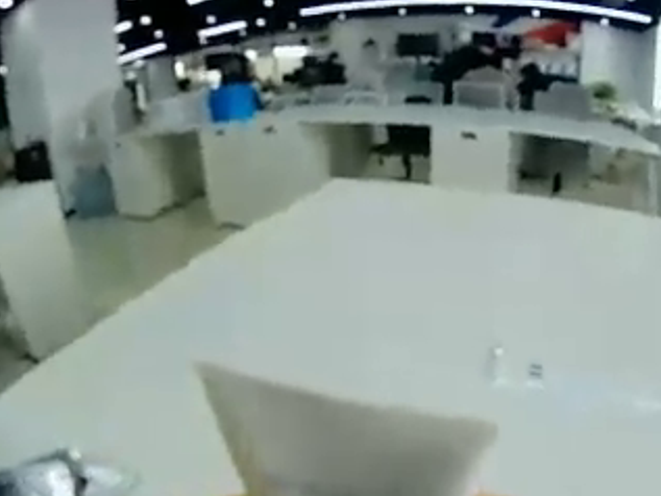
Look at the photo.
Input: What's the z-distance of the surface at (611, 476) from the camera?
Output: It's about 22.1 centimeters away.
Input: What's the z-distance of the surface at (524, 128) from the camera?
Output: It's about 195.7 centimeters away.
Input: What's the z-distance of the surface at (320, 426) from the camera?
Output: It's about 7.7 centimeters away.
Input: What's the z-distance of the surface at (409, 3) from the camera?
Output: It's about 470.7 centimeters away.
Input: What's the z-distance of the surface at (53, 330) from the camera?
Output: It's about 168.8 centimeters away.
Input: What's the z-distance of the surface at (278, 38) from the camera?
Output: It's about 530.9 centimeters away.
